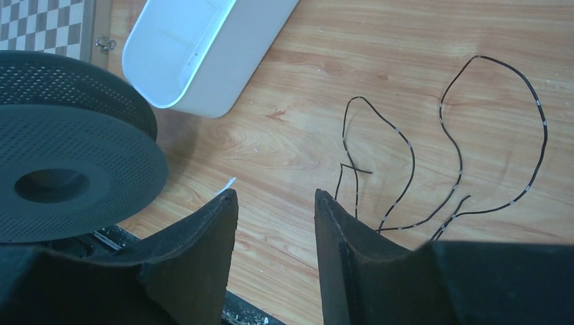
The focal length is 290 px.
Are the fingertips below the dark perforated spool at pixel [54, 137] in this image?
yes

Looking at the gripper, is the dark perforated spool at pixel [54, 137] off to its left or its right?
left

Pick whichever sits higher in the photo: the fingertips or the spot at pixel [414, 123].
the spot at pixel [414, 123]

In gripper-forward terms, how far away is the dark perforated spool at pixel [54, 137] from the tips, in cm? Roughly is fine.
7

